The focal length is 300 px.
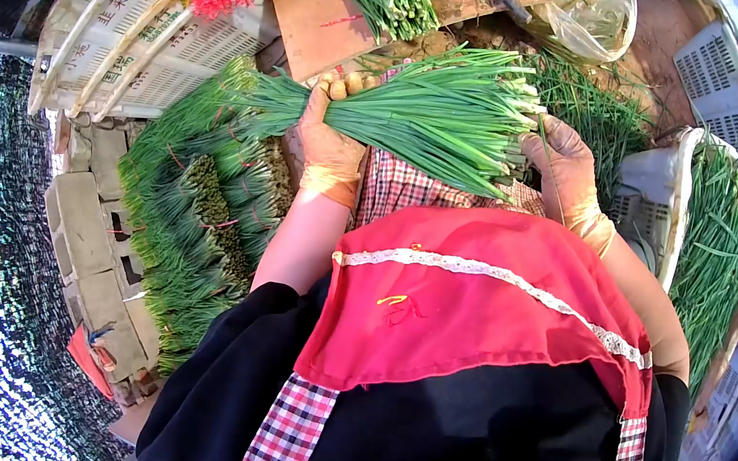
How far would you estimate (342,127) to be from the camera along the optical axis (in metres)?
0.318

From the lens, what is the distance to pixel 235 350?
0.146 metres

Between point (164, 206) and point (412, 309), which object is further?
point (164, 206)

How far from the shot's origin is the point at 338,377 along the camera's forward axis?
136mm

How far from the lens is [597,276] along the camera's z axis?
16.5 centimetres

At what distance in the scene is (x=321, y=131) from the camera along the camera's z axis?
1.017ft

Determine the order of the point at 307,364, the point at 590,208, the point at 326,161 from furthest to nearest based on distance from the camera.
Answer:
the point at 326,161 → the point at 590,208 → the point at 307,364

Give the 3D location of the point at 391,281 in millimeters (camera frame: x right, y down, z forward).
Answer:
(13, 30, 173)

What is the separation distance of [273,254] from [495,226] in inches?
9.30

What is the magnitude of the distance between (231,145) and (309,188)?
586 millimetres

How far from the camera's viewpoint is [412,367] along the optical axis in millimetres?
126

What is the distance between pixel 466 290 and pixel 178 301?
1043 mm

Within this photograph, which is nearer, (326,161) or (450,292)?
(450,292)

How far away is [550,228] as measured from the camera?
0.594 ft

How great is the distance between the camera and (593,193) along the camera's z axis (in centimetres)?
22.1

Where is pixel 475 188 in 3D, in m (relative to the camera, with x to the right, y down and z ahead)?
(0.109, -0.042, 0.291)

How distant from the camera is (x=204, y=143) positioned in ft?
2.573

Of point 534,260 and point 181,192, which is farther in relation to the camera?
point 181,192

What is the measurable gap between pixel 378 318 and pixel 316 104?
24.2 centimetres

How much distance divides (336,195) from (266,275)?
11.9cm

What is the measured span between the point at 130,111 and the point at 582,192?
110.5 centimetres

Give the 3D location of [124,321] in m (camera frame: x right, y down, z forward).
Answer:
(-0.873, 0.343, 0.777)

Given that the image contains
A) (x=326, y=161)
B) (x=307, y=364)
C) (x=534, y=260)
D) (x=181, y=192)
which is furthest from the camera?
(x=181, y=192)
